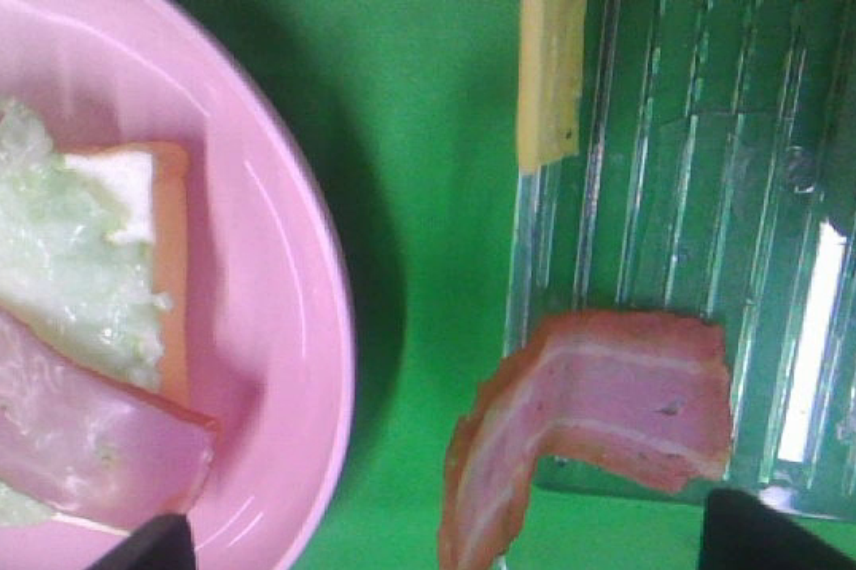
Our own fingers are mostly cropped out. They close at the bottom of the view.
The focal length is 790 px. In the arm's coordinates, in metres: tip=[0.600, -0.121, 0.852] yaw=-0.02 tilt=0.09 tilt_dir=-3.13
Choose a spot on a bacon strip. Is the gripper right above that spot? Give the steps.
Bacon strip: at (88, 445)
Going straight down, the gripper lands at: (441, 482)
Gap right in the image ~ -0.095 m
Gap up in the image ~ -0.027 m (measured in the arm's xy plane; from this camera angle, the point appears above the landing spot)
Image right, in the arm's axes = (cos(yaw), sin(yaw)) = (cos(-0.02), sin(-0.02)) = (1.000, -0.020)
Image up, in the arm's axes = (-sin(yaw), cos(yaw)) = (0.020, 1.000)
Move = gap right * image right + gap up * image up = -0.095 * (1.000, -0.020) + (-0.027) * (0.020, 1.000) = (-0.096, -0.025) m
New position = tip + move = (0.600, -0.121) + (-0.096, -0.025) = (0.504, -0.146) m
Length of the move = sqrt((-0.096)**2 + (-0.025)**2) = 0.099 m
Lined up (within 0.02 m)? 0.099 >= 0.02, so no
